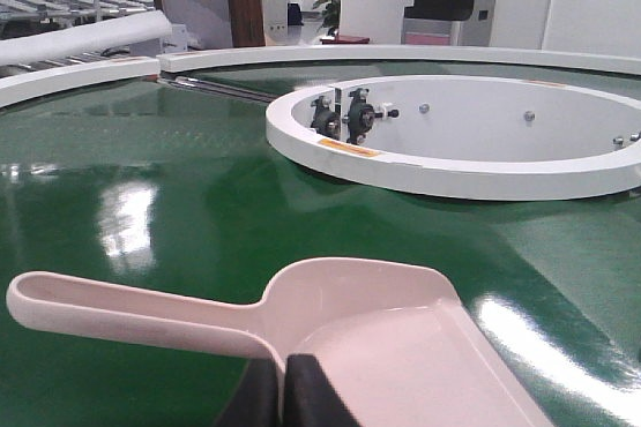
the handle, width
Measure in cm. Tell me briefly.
I'd estimate 2.7 centimeters.
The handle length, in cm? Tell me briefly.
Around 12.6 centimeters long.
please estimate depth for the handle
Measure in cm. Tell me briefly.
Roughly 24.5 centimeters.
